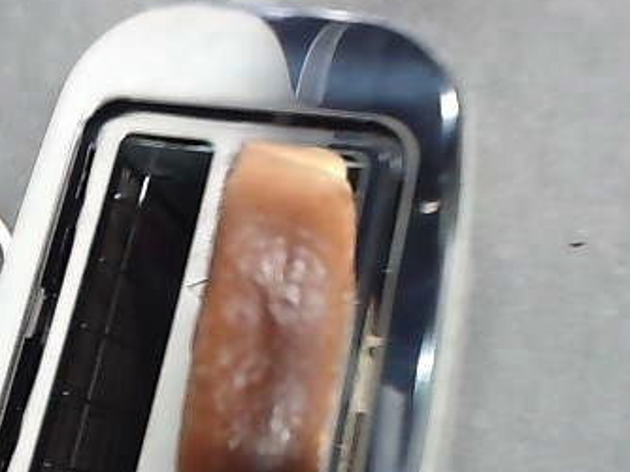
**Question:** Between point (102, 389) and the slice @ (263, 352), which is nearer the lens?
**Answer:** slice @ (263, 352)

**Question:** Which one is deeper in the image, point (89, 14) or point (564, 116)?
**Answer:** point (89, 14)

**Question:** What's the distance from my viewpoint to point (49, 304)? Give it in m. Just the number.
**Answer:** 0.294

**Question:** Depth to point (574, 448), please. Give it in m. Just the number.
**Answer:** 0.419

